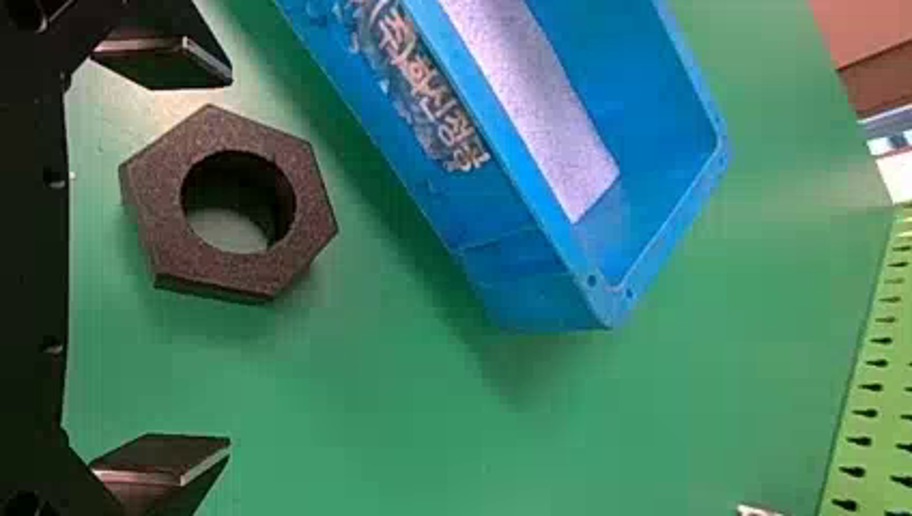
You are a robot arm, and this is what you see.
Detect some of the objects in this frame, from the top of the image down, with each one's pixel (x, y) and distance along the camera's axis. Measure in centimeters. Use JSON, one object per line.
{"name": "white foam strip", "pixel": [517, 56], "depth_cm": 39.3}
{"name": "blue plastic bin", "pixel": [560, 151], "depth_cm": 40.7}
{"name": "black hexagonal nut", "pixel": [155, 181], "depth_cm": 19.8}

